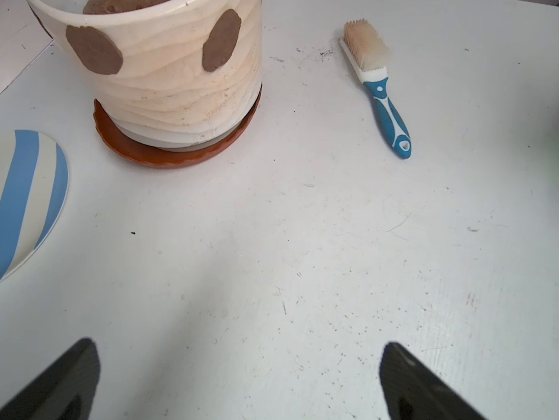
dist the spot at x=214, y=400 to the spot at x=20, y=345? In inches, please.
Roughly 7.5 in in a straight line.
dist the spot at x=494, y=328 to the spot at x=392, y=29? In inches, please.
Roughly 14.3 in in a straight line.
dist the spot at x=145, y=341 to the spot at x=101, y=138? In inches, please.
Roughly 9.6 in in a straight line.
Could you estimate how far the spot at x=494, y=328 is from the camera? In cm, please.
The spot at x=494, y=328 sits about 27.5 cm away.
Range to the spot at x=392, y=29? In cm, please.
Close to 42.3 cm.
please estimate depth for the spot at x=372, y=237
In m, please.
Approximately 0.303 m.
